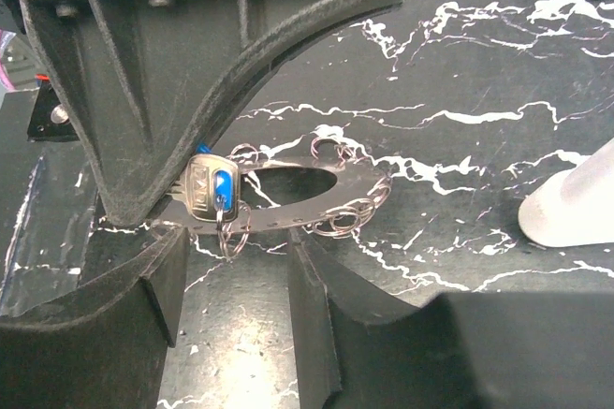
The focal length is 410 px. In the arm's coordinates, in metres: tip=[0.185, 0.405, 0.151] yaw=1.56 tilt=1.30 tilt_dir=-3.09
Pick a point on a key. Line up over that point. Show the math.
Key: at (204, 189)
Spot straight below the gripper: (234, 236)
Offset right in the picture ≈ -0.005 m
Offset up in the picture ≈ 0.011 m
Picture right, in the arm's axes = (cos(yaw), sin(yaw)) = (cos(1.56), sin(1.56)) = (0.011, 1.000)
Picture up, in the arm's axes = (-sin(yaw), cos(yaw)) = (-1.000, 0.011)
Move = offset right × picture right + offset up × picture up = -0.005 × (0.011, 1.000) + 0.011 × (-1.000, 0.011) = (-0.011, -0.005) m
New position = tip + move = (0.185, 0.405) + (-0.011, -0.005) = (0.174, 0.400) m
Distance to move = √((-0.011)² + (-0.005)²) = 0.012 m
Lined up before the move (within 0.02 m)? 0.012 < 0.02, so yes
